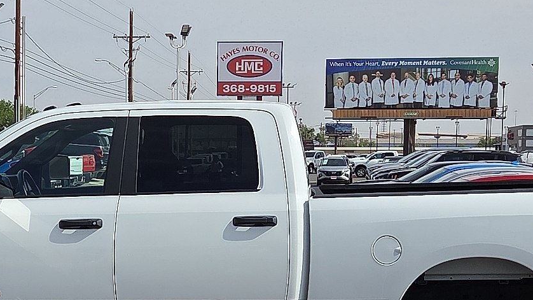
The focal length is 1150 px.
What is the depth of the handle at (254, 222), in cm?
663.3
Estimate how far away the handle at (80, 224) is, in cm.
674.4
